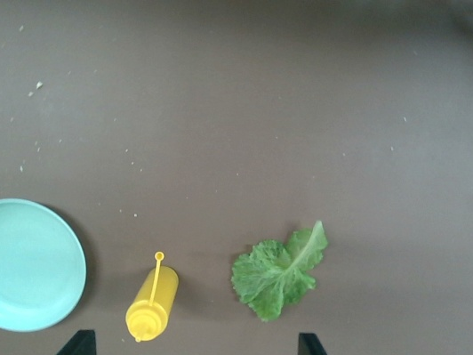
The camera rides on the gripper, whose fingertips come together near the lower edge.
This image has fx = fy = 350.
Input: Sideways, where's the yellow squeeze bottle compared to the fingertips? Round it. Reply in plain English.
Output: 7 centimeters to the left, more or less.
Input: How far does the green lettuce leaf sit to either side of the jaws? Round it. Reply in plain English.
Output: 9 centimeters to the right.
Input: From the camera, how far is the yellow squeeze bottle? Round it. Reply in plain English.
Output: Looks like 39 centimeters.
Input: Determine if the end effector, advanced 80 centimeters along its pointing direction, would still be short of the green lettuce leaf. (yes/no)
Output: No.
